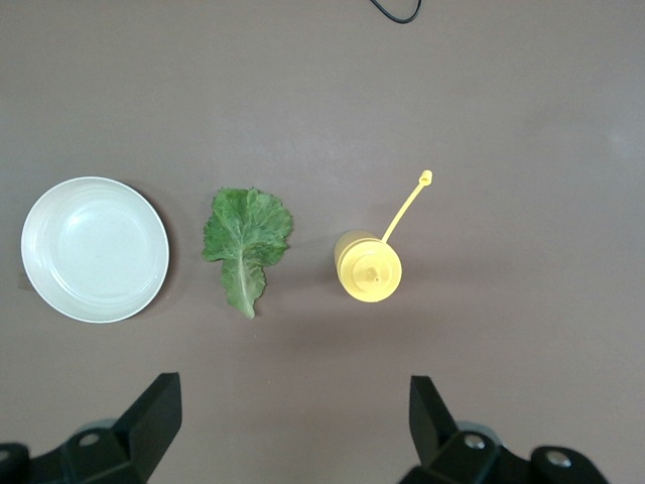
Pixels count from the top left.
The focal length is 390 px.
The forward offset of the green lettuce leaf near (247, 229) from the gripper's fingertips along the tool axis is 14.7 inches.
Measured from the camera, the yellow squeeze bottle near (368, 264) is 14.9 inches away.
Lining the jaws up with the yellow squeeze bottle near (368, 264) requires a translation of 2.1 inches right and 0.6 inches up.
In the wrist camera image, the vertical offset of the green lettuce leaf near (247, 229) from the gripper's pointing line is 1.4 inches up.
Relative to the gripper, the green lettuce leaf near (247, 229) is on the left.
